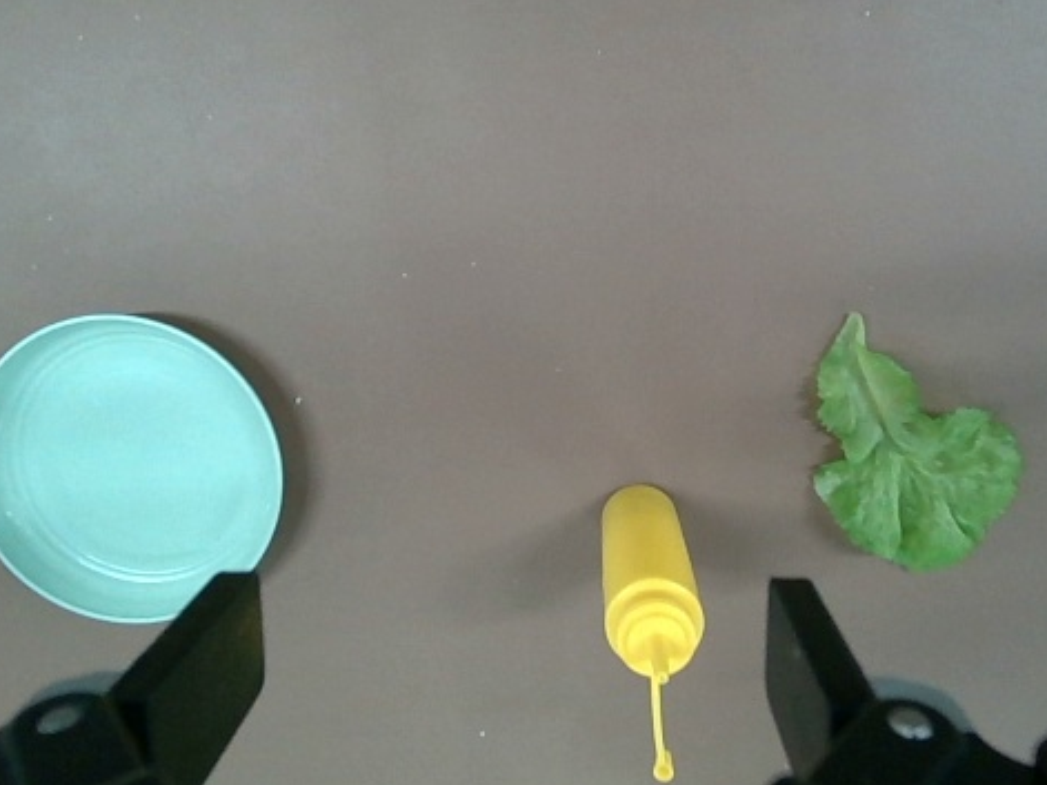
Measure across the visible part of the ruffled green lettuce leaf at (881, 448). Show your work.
Real span ≈ 14.1 cm
Edge pixels: (816, 399), (988, 528)
Apparent span = √((988 − 816)² + (528 − 399)²) = 215 px
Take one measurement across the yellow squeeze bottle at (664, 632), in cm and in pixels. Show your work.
Real span ≈ 4.7 cm
Edge pixels: (605, 636), (703, 630)
Apparent span = √((703 − 605)² + (636 − 630)²) = 98 px
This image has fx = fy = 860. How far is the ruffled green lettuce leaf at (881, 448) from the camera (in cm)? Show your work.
Distance = focal length × real span / apparent span = 860 × 14.1 / 215 = 56.4 cm
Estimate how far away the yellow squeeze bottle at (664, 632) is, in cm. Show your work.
Distance = focal length × real span / apparent span = 860 × 4.7 / 98 = 41.2 cm
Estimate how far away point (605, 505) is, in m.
0.546
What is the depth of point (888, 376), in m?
0.518
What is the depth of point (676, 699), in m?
0.568
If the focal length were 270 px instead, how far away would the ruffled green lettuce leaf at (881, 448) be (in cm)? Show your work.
Distance = focal length × real span / apparent span = 270 × 14.1 / 215 = 17.7 cm
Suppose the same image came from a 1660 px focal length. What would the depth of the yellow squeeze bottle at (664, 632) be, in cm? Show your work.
Distance = focal length × real span / apparent span = 1660 × 4.7 / 98 = 79.6 cm
